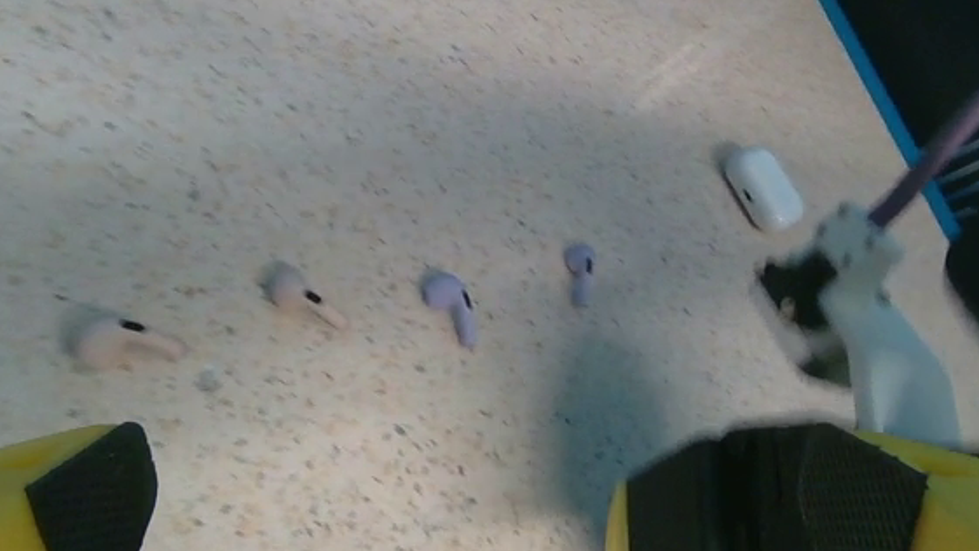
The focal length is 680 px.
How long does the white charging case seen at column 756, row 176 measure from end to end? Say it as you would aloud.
sixty millimetres

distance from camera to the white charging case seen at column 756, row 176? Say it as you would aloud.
four hundred forty-one millimetres

